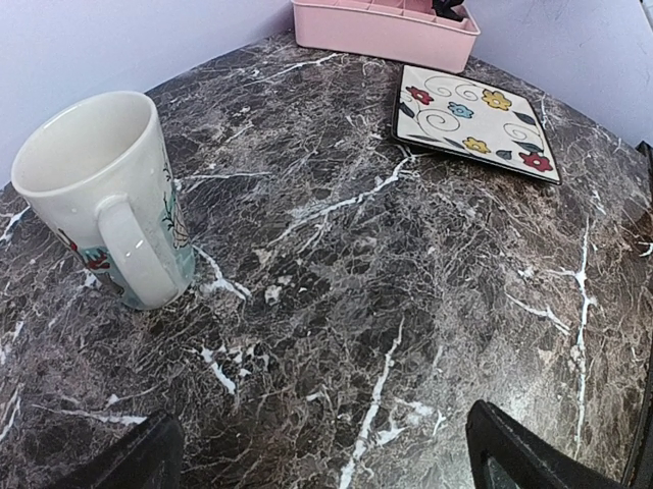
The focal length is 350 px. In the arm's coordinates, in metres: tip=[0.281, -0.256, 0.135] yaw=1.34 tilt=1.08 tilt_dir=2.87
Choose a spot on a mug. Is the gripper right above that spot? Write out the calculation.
Mug: at (120, 224)
Where the gripper would land: (314, 455)
Gap right in the image ≈ -0.088 m
Gap up in the image ≈ 0.079 m
Image right, in the arm's axes = (cos(yaw), sin(yaw)) = (cos(1.34), sin(1.34)) = (0.229, 0.973)
Image up, in the arm's axes = (-sin(yaw), cos(yaw)) = (-0.973, 0.229)
Move = gap right × image right + gap up × image up = -0.088 × (0.229, 0.973) + 0.079 × (-0.973, 0.229) = (-0.097, -0.068) m
Goal = tip + move = (0.281, -0.256) + (-0.097, -0.068) = (0.184, -0.324) m
Distance to move = √((-0.097)² + (-0.068)²) = 0.118 m
Lined up (within 0.02 m)? 0.118 ≥ 0.02, so no
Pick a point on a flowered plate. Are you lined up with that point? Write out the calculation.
Flowered plate: at (472, 119)
Where the gripper would land: (314, 455)
Gap right in the image ≈ 0.206 m
Gap up in the image ≈ 0.361 m
Image right, in the arm's axes = (cos(yaw), sin(yaw)) = (cos(1.34), sin(1.34)) = (0.229, 0.973)
Image up, in the arm's axes = (-sin(yaw), cos(yaw)) = (-0.973, 0.229)
Move = gap right × image right + gap up × image up = 0.206 × (0.229, 0.973) + 0.361 × (-0.973, 0.229) = (-0.304, 0.283) m
Goal = tip + move = (0.281, -0.256) + (-0.304, 0.283) = (-0.023, 0.027) m
Distance to move = √((-0.304)² + 0.283²) = 0.415 m
Lined up (within 0.02 m)? 0.415 ≥ 0.02, so no
